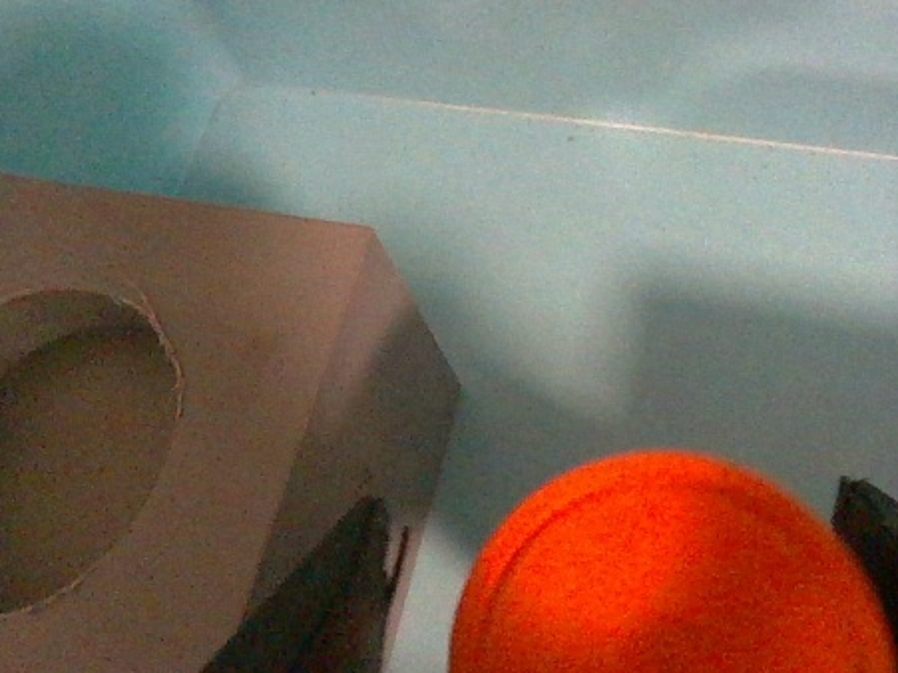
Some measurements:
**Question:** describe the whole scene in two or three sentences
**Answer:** the view looks down past two dark gripper fingers at a light blue surface with what look like raised sides. a round, bright orange object is between the fingers, and a brown box with a round opening in its top is on the left. the picture is a bit grainy, and soft shadows fall across the blue surface.

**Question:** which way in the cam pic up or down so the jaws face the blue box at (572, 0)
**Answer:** up

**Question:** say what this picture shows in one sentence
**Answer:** a round bright orange object sits between two dark gripper fingers, next to a brown box with a round hole, on a light blue surface.

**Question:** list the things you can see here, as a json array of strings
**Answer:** ["brown box with a round hole", "round bright orange object", "dark gripper fingers", "light blue surface with raised sides"]

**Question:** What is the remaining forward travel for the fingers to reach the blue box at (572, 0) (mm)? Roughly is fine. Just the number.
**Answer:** 146

